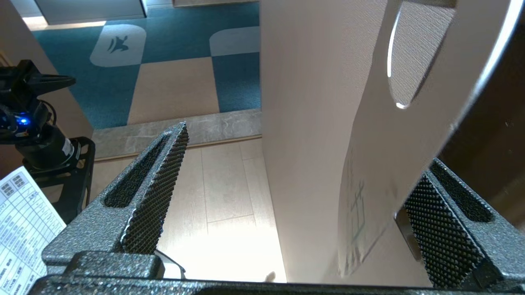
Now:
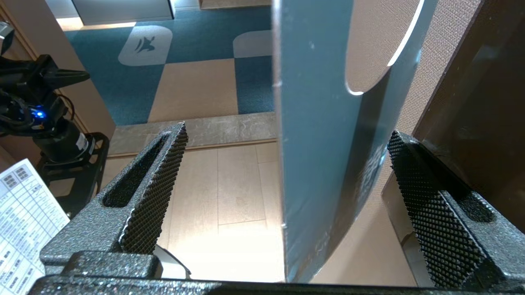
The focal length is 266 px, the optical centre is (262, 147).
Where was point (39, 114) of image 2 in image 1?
[23, 121]
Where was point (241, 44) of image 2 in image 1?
[218, 42]
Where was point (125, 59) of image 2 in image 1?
[97, 60]
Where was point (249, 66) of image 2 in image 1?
[227, 65]
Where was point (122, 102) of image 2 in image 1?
[98, 105]
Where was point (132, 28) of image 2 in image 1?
[102, 28]
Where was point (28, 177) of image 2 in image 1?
[25, 184]
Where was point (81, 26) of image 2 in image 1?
[45, 26]
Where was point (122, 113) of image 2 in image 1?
[99, 116]
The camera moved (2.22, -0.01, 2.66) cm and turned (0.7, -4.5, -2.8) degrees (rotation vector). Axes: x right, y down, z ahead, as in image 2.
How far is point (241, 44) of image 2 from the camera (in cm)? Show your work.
Match in image 1: (218, 42)
Lens distortion: small
Corrected for the turn = (218, 42) rotated by (-0.7, 4.5, 2.8) degrees = (244, 45)
Parallax in x = 244 - 241 = 3 px, too small to triangulate
Estimated depth ≈ 223.6 cm
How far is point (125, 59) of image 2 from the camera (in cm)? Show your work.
Match in image 1: (97, 60)
Lens distortion: small
Corrected for the turn = (97, 60) rotated by (-0.7, 4.5, 2.8) degrees = (129, 60)
Parallax in x = 129 - 125 = 4 px, too small to triangulate
Estimated depth ≈ 219.9 cm
